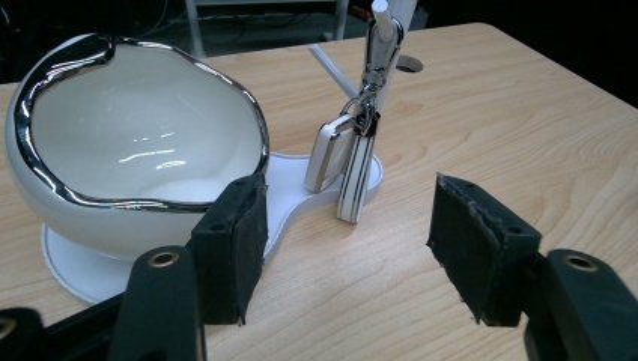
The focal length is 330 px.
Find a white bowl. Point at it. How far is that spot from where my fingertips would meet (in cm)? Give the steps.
Where the fingertips would meet: pixel (347, 202), depth ≈ 11.4 cm
White bowl: pixel (136, 131), depth ≈ 22.6 cm
Forward = object depth - fingertip depth = 22.6 - 11.4 = 11.2 cm
Right of the fingertips ≈ -13.7 cm
Down from the fingertips ≈ -4.2 cm
Distance = √(forward² + right² + down²) = √(11.2² + (-13.7)² + (-4.2)²) = 18.2 cm
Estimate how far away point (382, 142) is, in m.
0.337
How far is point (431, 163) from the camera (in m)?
0.324
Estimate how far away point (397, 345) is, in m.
0.207
